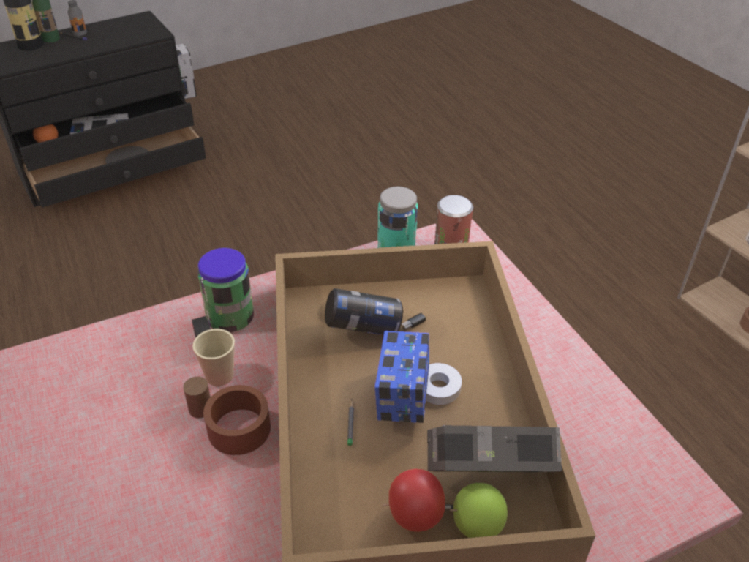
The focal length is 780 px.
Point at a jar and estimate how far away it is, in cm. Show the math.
Position in the image: (397, 218)
Endpoints: (397, 245), (398, 186)
Size in pixels = sqrt((398 - 397)^2 + (245 - 186)^2) = 59 px
Physical size ≈ 11.0 cm
Distance = focal length * physical size / size in pixels = 780 * 11.0 / 59 = 145.4 cm
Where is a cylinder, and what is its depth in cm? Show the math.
Position in the image: (196, 395)
Endpoints: (193, 377), (202, 417)
Size in pixels = sqrt((202 - 193)^2 + (417 - 377)^2) = 41 px
Physical size ≈ 6.7 cm
Distance = focal length * physical size / size in pixels = 780 * 6.7 / 41 = 127.5 cm
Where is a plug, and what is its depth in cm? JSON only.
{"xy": [414, 321], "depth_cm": 136.3}
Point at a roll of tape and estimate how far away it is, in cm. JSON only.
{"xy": [447, 391], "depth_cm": 123.8}
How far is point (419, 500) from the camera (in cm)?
102.5
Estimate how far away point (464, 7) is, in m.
4.38
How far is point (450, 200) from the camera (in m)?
1.45
